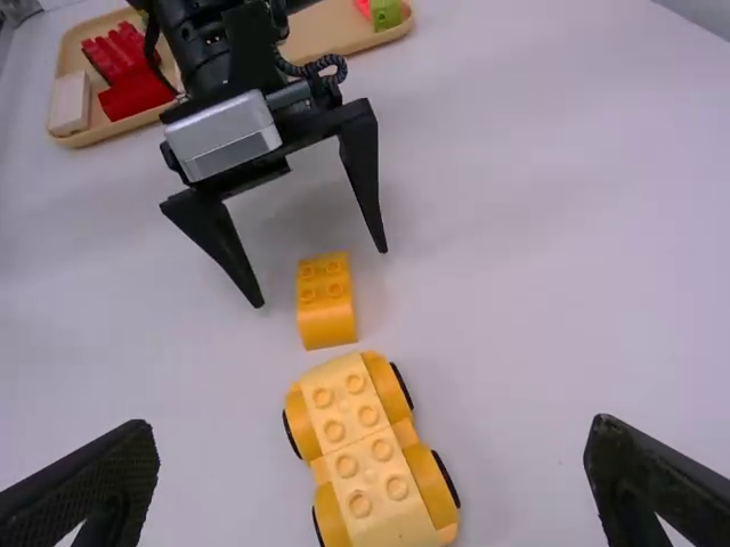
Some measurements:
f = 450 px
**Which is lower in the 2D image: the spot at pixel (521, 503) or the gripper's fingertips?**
The spot at pixel (521, 503).

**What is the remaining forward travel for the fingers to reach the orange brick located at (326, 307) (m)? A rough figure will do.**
About 0.15 metres.

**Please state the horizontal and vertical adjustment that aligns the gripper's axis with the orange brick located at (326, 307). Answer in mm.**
24 millimetres left and 52 millimetres down.

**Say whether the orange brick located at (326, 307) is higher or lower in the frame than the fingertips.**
Higher.

